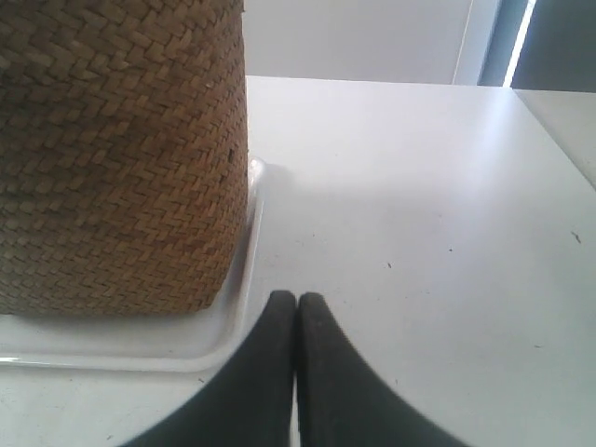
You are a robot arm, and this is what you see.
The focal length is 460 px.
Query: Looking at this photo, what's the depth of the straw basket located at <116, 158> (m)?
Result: 0.222 m
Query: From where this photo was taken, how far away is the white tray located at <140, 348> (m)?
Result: 0.295 m
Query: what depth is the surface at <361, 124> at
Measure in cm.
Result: 58.0 cm
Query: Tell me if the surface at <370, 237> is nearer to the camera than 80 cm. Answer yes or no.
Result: Yes
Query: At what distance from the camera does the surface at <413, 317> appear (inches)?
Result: 12.7 in
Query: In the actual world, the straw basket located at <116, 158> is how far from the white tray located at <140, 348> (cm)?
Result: 13.6 cm
